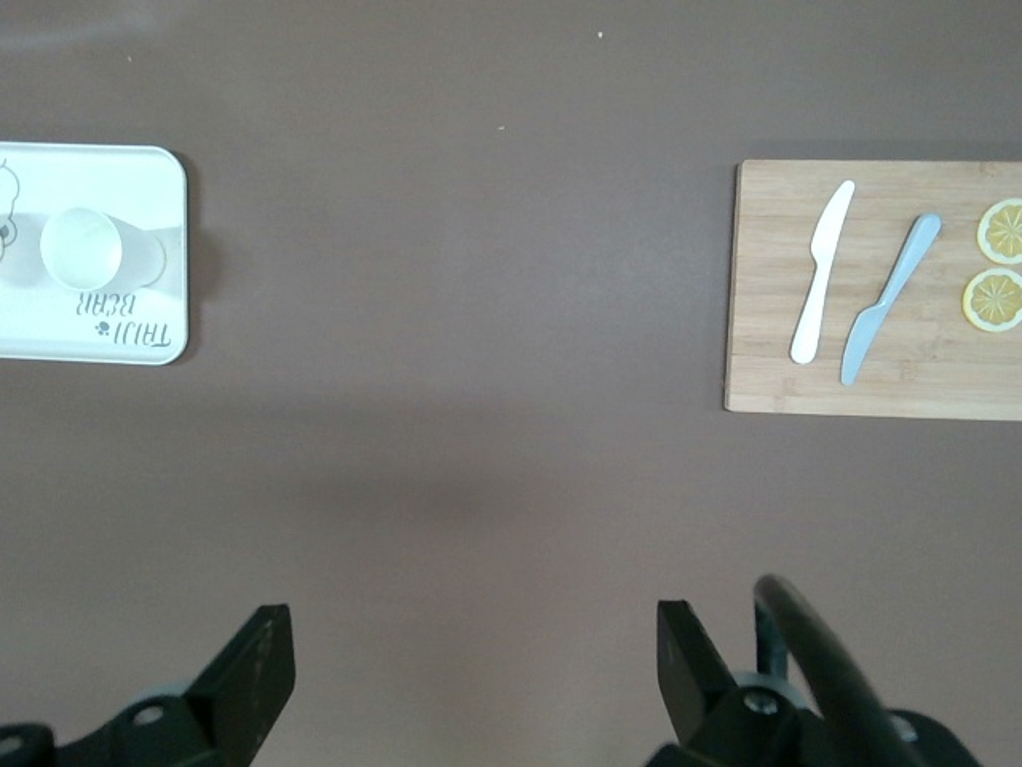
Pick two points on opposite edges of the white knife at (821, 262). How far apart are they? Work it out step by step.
Real size ≈ 16.7 cm
Edges: (798, 363), (839, 187)
Size in pixels = √((839 − 798)² + (363 − 187)²) = 181 px
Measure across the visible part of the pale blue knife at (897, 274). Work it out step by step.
Real size ≈ 16.7 cm
Edges: (840, 375), (932, 214)
Size in pixels = √((932 − 840)² + (375 − 214)²) = 185 px
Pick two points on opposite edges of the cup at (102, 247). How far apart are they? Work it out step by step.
Real size ≈ 7.1 cm
Edges: (102, 214), (102, 288)
Size in pixels = 288 − 214 = 74 px
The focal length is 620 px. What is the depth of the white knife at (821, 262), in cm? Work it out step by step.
Distance from the camera = focal length × real size / size in pixels = 620 × 16.7 / 181 = 57.2 cm
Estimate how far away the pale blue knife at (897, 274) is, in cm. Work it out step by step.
Distance from the camera = focal length × real size / size in pixels = 620 × 16.7 / 185 = 56.0 cm
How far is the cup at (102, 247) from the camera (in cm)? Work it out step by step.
Distance from the camera = focal length × real size / size in pixels = 620 × 7.1 / 74 = 59.5 cm
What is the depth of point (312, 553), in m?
0.657
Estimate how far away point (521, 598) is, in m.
0.646
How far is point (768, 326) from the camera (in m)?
0.588
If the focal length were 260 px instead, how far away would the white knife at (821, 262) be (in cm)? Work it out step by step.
Distance from the camera = focal length × real size / size in pixels = 260 × 16.7 / 181 = 24.0 cm
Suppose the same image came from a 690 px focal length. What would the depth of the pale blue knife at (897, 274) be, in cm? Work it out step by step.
Distance from the camera = focal length × real size / size in pixels = 690 × 16.7 / 185 = 62.3 cm
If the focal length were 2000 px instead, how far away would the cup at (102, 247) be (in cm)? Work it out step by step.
Distance from the camera = focal length × real size / size in pixels = 2000 × 7.1 / 74 = 191.9 cm
